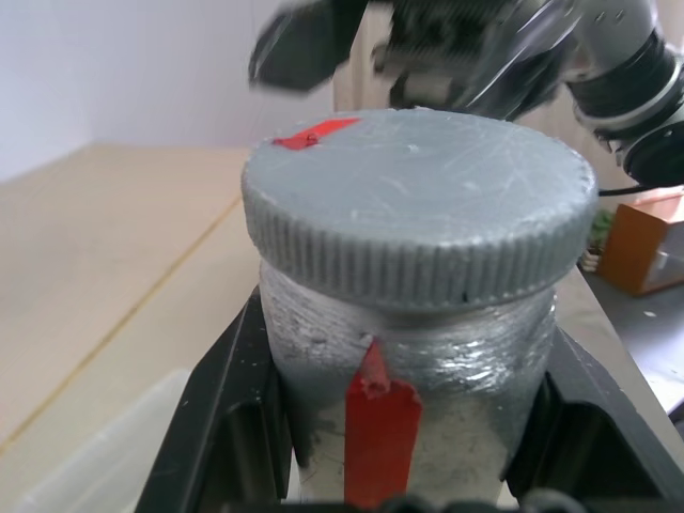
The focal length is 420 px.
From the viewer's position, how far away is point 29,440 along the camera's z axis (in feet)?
0.808

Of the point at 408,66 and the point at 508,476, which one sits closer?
the point at 508,476

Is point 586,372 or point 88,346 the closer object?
point 586,372

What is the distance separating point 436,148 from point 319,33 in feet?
0.310

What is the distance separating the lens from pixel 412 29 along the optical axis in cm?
14.0

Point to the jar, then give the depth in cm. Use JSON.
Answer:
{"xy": [412, 352], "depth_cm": 5.4}

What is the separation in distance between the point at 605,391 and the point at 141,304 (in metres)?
0.370

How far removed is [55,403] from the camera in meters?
0.272

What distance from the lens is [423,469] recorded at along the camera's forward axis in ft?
0.204

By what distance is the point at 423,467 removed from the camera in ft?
0.204

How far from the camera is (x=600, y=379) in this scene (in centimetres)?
6.4

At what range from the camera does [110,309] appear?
1.164 feet

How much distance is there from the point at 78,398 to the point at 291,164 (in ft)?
0.963

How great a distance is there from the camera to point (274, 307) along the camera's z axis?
60mm

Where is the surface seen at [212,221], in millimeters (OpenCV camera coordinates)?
(-156, -43, 494)

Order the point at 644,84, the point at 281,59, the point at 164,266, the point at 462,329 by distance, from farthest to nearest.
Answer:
the point at 164,266, the point at 644,84, the point at 281,59, the point at 462,329

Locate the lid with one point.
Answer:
[416, 197]

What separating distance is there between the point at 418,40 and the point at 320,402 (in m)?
0.126

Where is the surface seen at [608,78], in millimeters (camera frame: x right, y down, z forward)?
(163, -111, 254)
